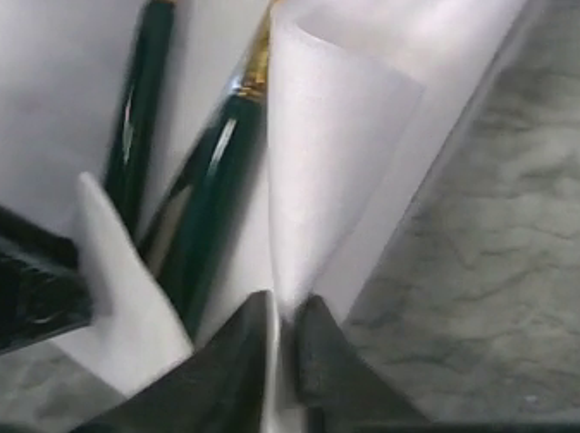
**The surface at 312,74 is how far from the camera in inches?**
5.9 inches

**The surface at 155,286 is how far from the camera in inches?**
7.0 inches

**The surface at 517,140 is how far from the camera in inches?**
6.2 inches

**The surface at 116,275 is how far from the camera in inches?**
7.0 inches

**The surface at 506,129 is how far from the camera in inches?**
6.3 inches

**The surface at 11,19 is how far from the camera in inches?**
8.6 inches

